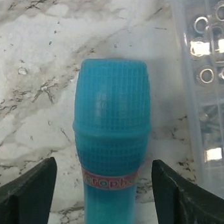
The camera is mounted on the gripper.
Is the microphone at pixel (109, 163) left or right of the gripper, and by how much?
right by 0.4 cm

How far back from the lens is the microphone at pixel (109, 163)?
~13.6 cm

